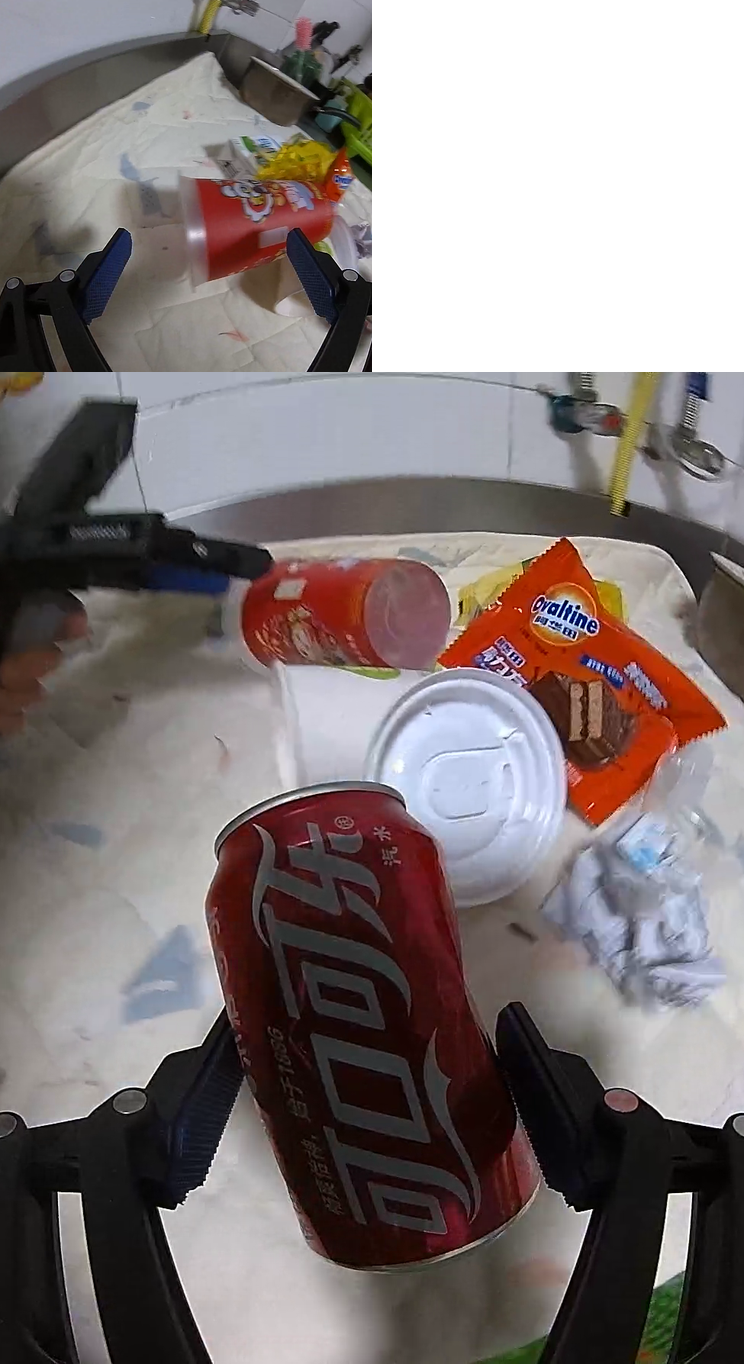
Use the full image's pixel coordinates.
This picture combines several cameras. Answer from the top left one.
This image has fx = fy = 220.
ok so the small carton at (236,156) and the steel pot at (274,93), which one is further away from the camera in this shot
The steel pot
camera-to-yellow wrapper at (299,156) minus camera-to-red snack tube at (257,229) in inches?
2.7 inches
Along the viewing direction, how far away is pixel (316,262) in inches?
2.9 inches
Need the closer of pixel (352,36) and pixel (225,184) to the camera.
Pixel (225,184)
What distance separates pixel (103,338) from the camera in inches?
4.9 inches
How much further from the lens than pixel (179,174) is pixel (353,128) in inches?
7.7 inches
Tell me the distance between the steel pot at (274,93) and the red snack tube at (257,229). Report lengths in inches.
14.1 inches
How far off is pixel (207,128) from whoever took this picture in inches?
13.0 inches
